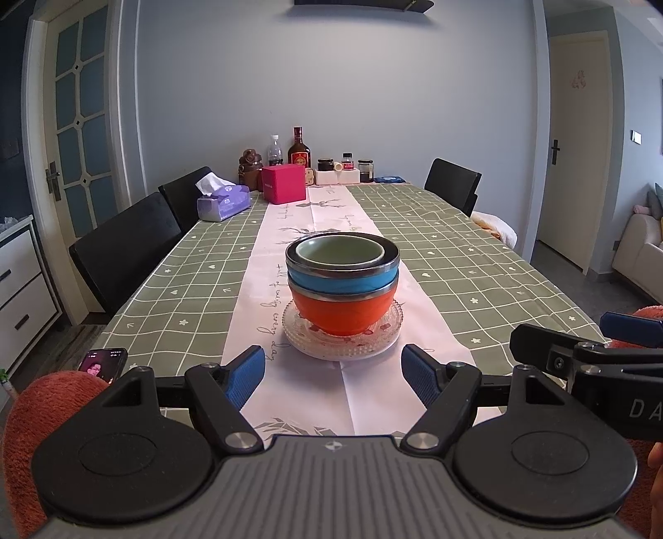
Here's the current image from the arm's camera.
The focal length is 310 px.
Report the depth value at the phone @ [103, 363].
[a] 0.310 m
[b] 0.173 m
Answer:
a
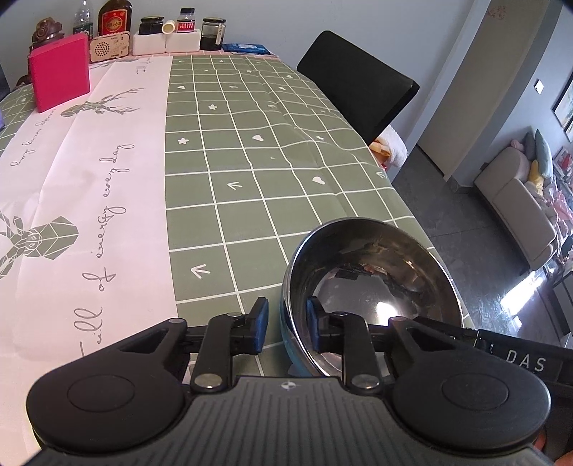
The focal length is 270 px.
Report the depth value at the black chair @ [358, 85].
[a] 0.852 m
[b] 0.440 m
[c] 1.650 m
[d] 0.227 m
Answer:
b
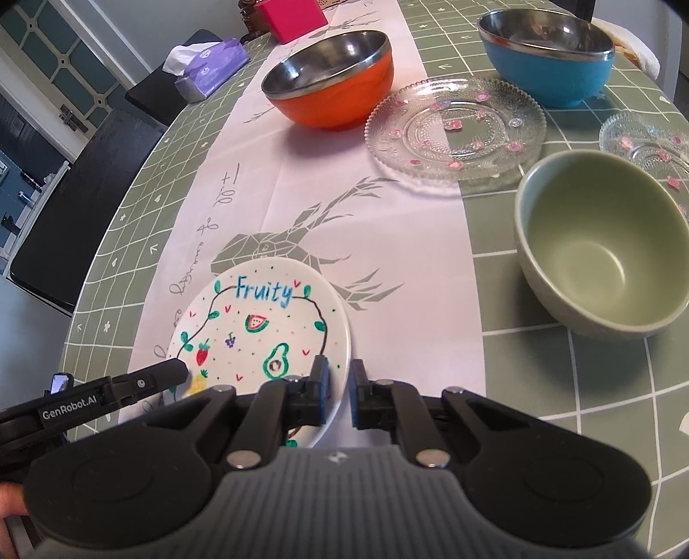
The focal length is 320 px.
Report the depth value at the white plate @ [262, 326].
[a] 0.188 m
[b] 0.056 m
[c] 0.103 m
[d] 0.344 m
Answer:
a
